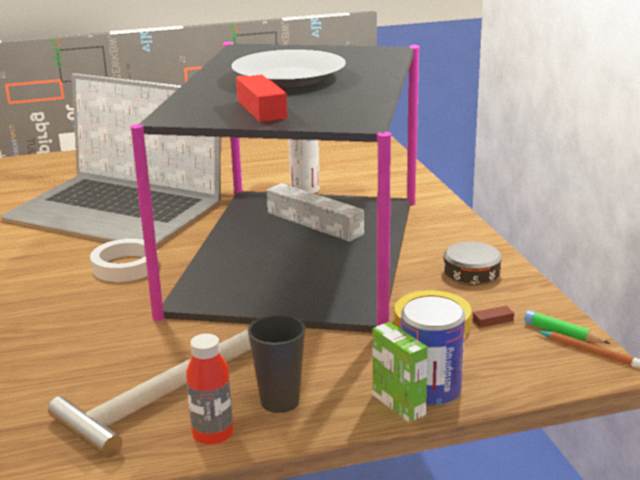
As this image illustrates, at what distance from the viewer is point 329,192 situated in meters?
1.699

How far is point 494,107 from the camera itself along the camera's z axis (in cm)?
209.3

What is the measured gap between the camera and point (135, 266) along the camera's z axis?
1392 millimetres

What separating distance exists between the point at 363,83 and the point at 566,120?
0.621m

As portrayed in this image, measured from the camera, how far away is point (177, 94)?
1298mm

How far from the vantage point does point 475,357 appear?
1.182m

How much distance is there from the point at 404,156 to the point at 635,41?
0.507 m

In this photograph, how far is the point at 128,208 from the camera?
1.619 meters

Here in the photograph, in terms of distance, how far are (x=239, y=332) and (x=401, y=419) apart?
0.941 ft

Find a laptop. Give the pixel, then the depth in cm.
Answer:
(112, 174), 173.6 cm

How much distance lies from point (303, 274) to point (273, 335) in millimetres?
290

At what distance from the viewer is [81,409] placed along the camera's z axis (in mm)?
1058

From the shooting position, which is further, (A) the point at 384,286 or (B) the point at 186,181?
(B) the point at 186,181

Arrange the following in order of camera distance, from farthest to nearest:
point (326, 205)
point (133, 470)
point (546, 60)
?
point (546, 60), point (326, 205), point (133, 470)

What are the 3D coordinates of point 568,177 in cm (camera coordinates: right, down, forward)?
(48.6, -12.2, 181.2)

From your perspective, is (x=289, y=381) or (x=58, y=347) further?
(x=58, y=347)

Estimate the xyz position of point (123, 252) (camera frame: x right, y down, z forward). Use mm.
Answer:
(-312, 20, 1471)

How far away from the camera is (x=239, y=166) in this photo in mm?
1661
